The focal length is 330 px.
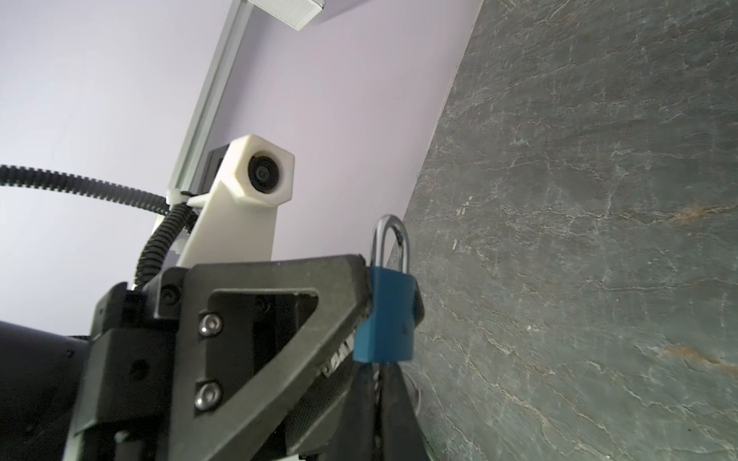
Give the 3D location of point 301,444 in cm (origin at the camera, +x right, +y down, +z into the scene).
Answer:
(-2.5, 7.5, 13.5)

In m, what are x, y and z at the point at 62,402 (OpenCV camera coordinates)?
(-0.134, 0.069, 0.157)

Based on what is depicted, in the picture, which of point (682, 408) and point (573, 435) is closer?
point (682, 408)

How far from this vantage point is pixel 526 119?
0.431 m

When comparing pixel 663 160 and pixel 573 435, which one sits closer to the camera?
pixel 663 160

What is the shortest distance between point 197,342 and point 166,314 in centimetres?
1.8

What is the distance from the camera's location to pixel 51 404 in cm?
15.4

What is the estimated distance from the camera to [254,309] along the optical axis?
13.8 centimetres

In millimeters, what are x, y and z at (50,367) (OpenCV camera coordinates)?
(-143, 57, 160)

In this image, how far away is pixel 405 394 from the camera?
0.082 metres

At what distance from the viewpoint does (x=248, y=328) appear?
0.133 m

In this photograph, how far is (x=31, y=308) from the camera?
52.6 centimetres

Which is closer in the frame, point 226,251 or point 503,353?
point 226,251

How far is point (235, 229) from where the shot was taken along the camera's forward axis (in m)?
0.178

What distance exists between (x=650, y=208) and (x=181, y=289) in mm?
357

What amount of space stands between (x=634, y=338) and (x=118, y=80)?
2.265 ft

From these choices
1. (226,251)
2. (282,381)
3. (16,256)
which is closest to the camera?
(282,381)

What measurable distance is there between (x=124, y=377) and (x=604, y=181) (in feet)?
1.279

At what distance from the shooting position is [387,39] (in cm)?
59.7

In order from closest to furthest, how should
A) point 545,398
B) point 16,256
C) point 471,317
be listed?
point 545,398, point 471,317, point 16,256

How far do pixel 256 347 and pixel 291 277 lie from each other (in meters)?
0.040

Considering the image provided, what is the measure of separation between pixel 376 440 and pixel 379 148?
0.597 m

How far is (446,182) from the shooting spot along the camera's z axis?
552 mm
